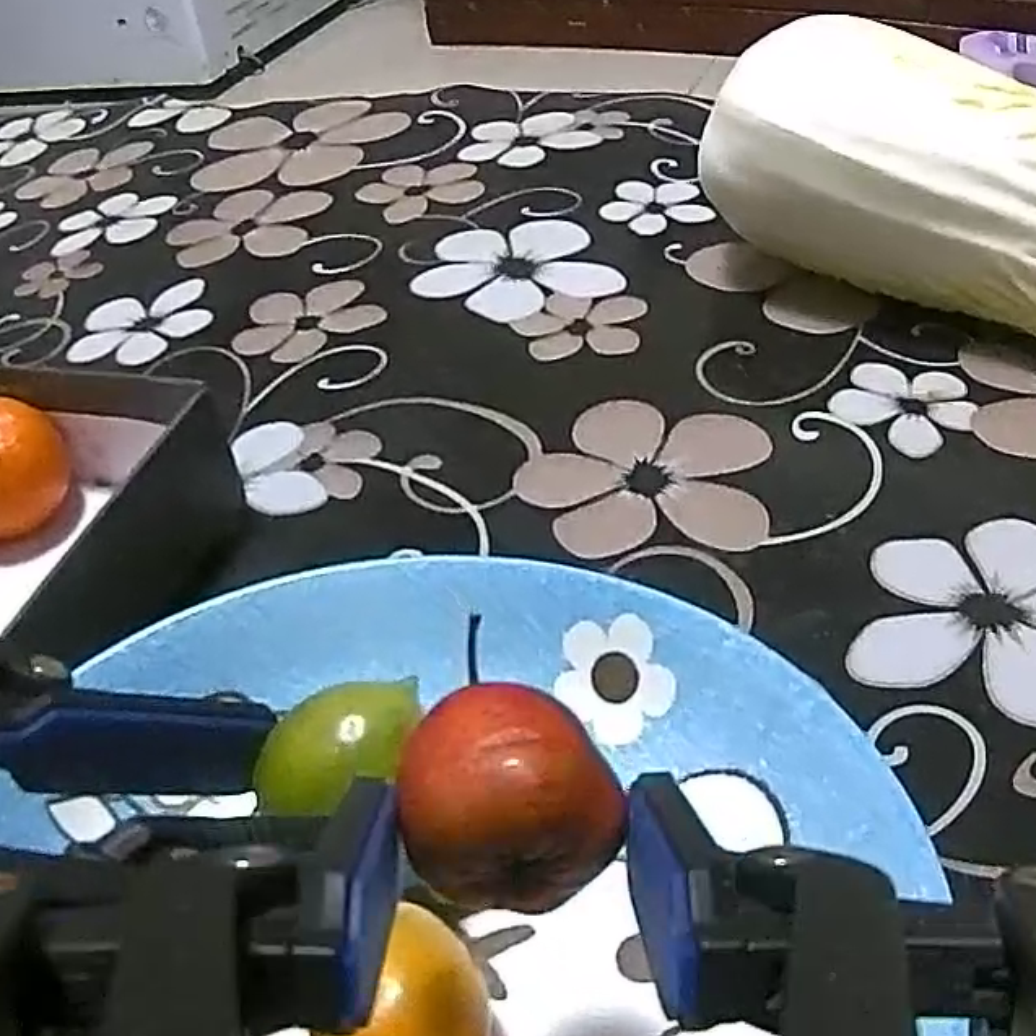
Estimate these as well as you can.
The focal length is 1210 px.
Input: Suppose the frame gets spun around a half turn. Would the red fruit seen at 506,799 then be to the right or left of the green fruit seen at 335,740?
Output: left
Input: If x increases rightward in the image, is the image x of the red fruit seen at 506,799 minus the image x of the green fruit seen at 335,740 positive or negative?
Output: positive
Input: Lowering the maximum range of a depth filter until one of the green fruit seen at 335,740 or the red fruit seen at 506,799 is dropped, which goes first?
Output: the green fruit
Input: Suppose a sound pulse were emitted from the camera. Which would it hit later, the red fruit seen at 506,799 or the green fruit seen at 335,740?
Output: the green fruit
